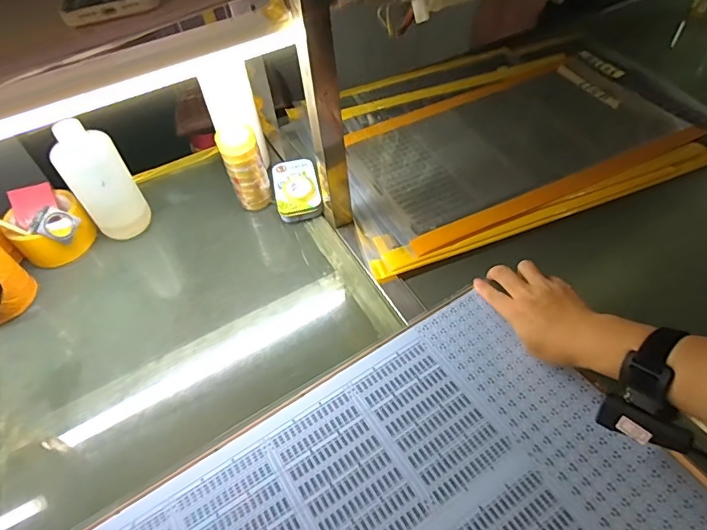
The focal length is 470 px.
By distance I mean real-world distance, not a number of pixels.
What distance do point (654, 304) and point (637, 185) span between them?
0.956 metres

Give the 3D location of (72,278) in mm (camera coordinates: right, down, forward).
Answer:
(-409, 19, 683)

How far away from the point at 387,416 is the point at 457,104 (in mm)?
576

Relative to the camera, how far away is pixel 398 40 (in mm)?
1793

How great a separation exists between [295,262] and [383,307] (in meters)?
0.141

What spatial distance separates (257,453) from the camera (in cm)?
46.5

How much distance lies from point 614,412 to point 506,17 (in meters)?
1.332

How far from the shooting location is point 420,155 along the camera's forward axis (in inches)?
29.52

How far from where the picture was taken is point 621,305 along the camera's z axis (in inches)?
59.37

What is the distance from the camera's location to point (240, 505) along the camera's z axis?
1.435 ft

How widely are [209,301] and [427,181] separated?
1.183ft

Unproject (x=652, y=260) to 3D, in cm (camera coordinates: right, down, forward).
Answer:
(90.4, -1.3, 141.7)

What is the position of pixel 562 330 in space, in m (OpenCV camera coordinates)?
(0.200, 0.063, 0.450)

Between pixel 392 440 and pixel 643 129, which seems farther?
pixel 643 129

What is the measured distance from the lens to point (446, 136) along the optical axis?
0.777m

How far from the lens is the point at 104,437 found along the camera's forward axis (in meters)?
0.481

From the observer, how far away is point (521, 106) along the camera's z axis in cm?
82.5

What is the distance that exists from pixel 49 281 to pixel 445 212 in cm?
56.5

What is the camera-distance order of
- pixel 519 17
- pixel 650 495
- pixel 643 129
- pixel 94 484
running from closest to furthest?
pixel 650 495 < pixel 94 484 < pixel 643 129 < pixel 519 17

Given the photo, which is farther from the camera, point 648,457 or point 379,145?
point 379,145

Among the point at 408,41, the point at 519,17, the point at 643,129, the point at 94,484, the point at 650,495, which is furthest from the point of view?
the point at 408,41

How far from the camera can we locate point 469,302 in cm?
56.5

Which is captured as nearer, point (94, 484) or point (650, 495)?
point (650, 495)
